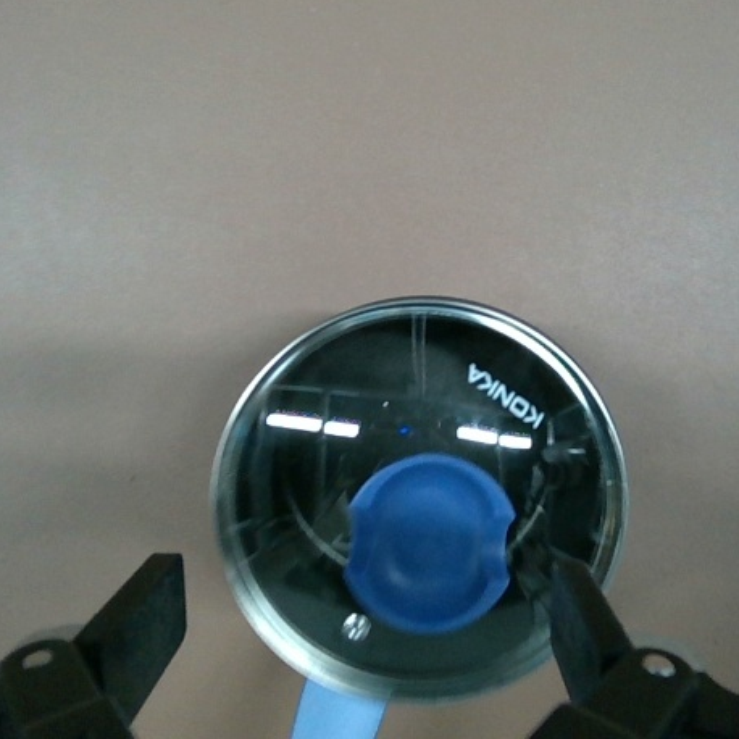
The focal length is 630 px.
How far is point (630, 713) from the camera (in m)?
0.09
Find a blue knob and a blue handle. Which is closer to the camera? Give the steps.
Blue knob: at (426, 542), depth: about 21.5 cm
Blue handle: at (334, 717), depth: about 27.0 cm
Comparison: 21.5 < 27.0
Closer: blue knob
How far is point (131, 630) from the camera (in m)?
0.12
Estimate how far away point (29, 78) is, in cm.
32.6
